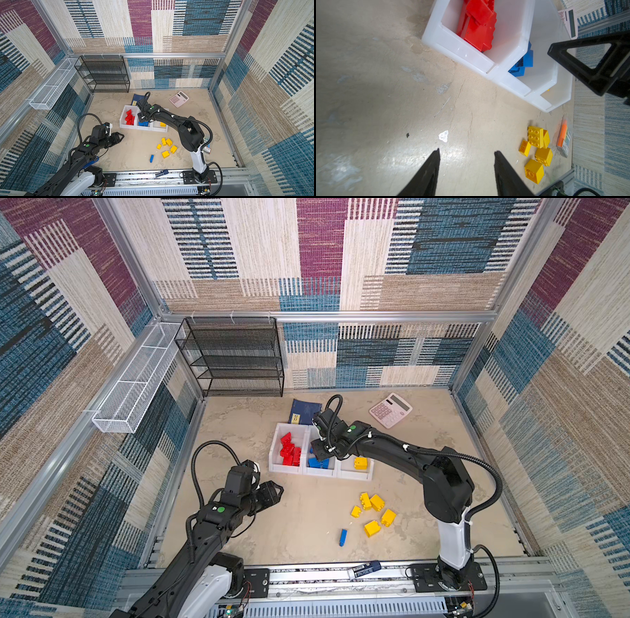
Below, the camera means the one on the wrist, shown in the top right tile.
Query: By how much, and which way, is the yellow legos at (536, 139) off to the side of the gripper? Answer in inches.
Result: Estimate: 8 in right.
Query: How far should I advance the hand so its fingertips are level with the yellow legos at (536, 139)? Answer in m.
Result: The yellow legos at (536, 139): 0.15 m.
